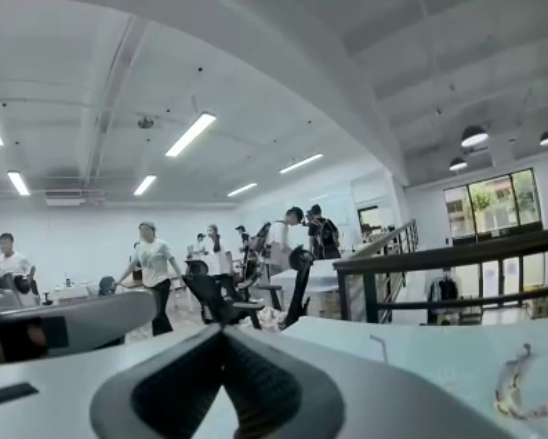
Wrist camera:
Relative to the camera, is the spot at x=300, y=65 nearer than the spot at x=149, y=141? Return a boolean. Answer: true
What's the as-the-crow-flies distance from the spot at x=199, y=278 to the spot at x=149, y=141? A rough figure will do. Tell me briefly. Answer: ~3.4 m
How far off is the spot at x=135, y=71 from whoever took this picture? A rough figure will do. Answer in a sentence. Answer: It's 2.1 m away.
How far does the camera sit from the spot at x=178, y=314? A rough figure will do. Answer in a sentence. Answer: That's 3.9 m.
